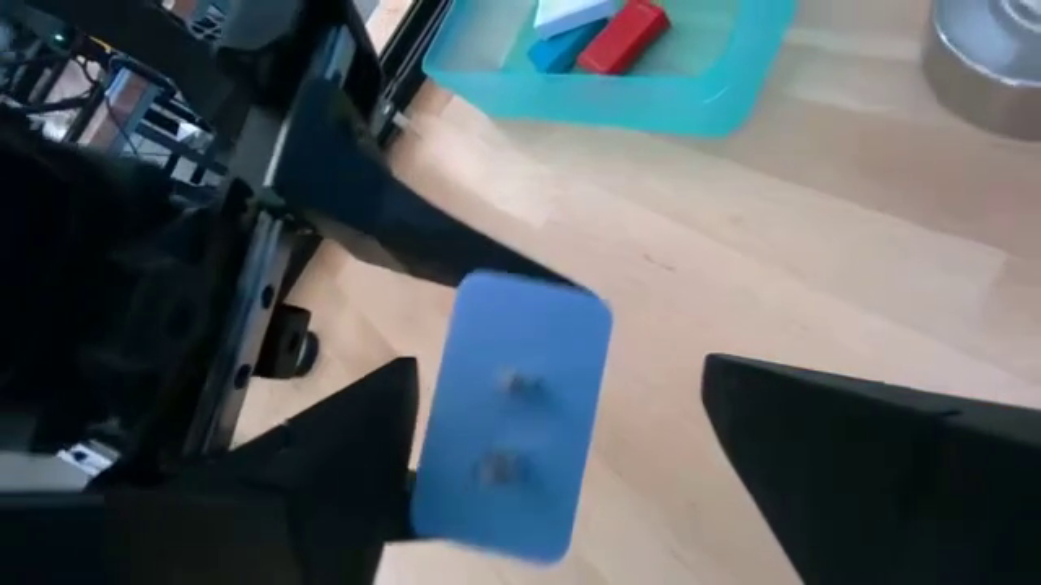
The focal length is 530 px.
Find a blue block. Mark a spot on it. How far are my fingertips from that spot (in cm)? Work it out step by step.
Where the fingertips would meet: pixel (569, 380), depth ≈ 10.9 cm
Blue block: pixel (500, 470), depth ≈ 9.2 cm
Forward = object depth − fingertip depth = 9.2 − 10.9 = -1.7 cm
Right of the fingertips ≈ -1.4 cm
Down from the fingertips ≈ 1.3 cm
Straight-line distance = √(forward² + right² + down²) = √((-1.7)² + (-1.4)² + 1.3²) = 2.6 cm
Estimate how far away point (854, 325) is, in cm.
25.1
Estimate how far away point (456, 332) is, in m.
0.095
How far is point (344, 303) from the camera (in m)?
0.493
